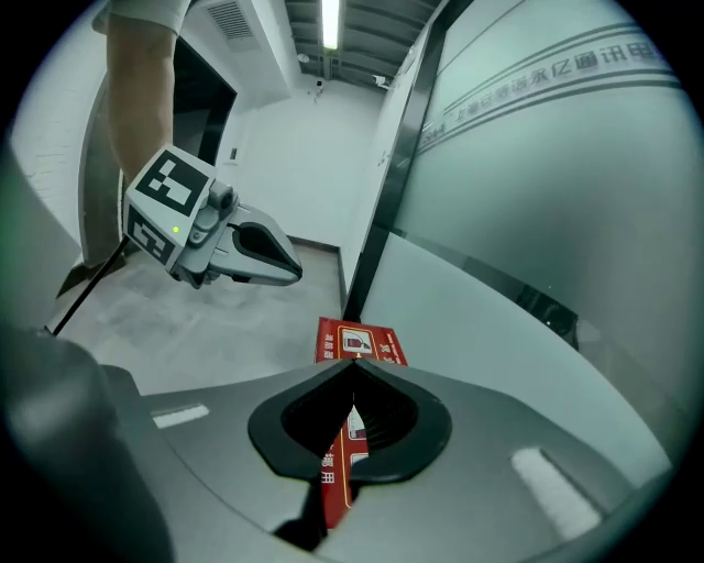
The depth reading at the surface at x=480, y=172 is 13.3 in.
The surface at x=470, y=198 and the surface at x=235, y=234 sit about 20.8 in from each other.
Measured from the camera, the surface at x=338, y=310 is 58.0 in away.
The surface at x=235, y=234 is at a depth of 6.3 in.
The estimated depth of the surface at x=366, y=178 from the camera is 72.1 in.
